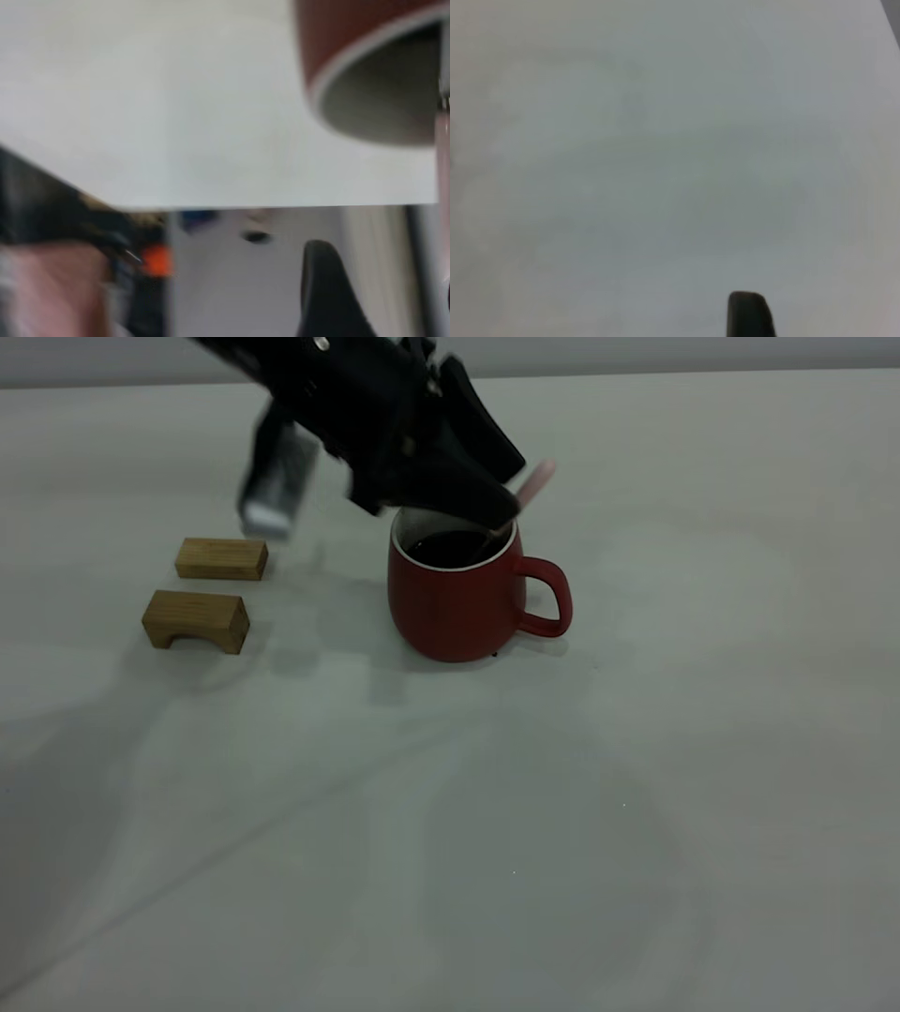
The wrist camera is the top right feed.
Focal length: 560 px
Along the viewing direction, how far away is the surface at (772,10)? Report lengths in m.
0.650 m.
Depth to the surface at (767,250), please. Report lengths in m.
0.505 m.
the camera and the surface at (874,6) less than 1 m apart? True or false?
True.
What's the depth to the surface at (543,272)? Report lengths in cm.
49.7 cm.
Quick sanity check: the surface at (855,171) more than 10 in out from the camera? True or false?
True.
